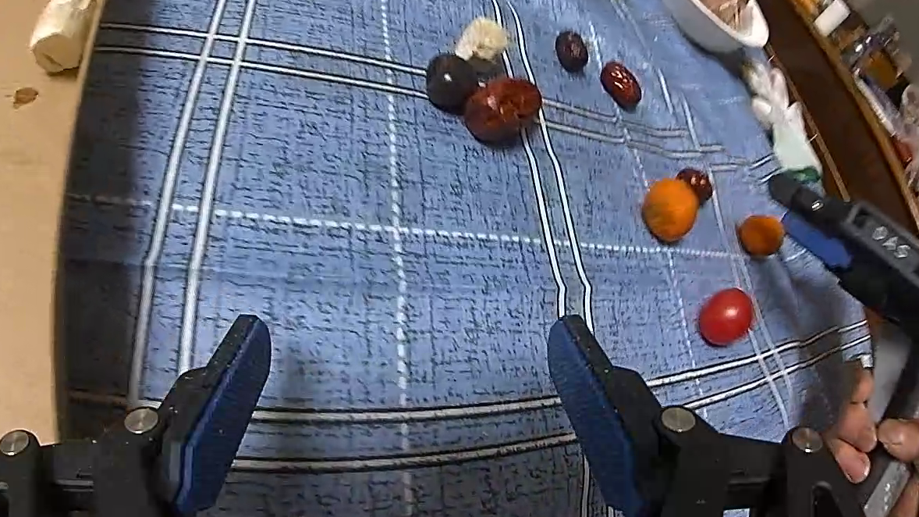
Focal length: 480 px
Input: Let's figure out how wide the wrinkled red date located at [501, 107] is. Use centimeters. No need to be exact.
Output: 3 centimeters
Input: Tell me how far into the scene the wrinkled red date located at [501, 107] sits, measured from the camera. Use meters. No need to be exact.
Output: 0.21 meters
